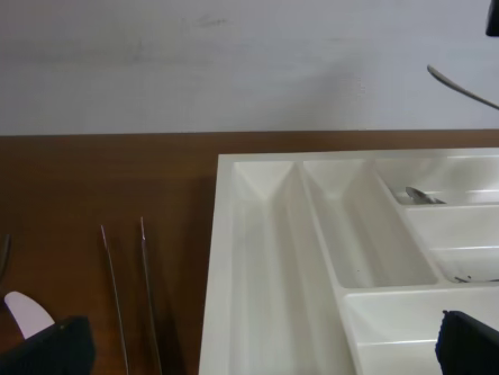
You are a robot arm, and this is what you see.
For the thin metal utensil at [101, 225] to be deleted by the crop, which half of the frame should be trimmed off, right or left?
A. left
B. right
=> A
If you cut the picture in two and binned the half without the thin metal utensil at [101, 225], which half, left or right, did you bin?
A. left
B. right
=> B
